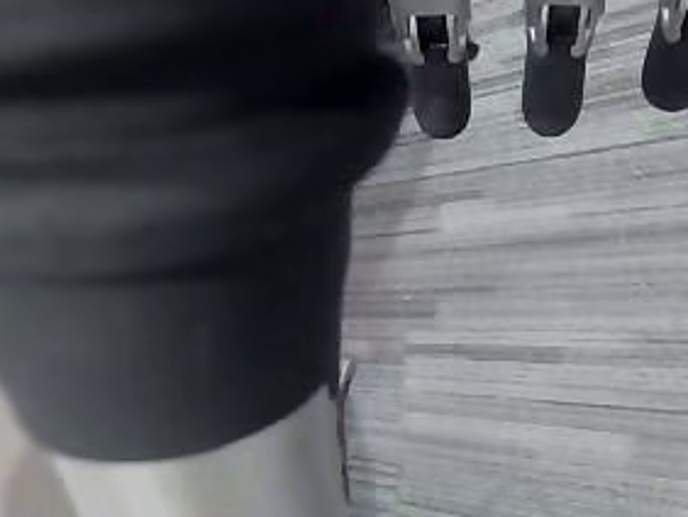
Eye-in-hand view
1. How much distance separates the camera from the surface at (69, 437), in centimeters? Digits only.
6.6
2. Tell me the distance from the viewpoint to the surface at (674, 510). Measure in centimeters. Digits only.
60.7
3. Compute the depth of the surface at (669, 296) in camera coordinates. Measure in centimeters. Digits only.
63.9
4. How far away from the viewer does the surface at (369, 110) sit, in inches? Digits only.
2.4
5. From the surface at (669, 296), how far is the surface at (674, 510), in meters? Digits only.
0.191
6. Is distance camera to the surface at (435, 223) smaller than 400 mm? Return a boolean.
false
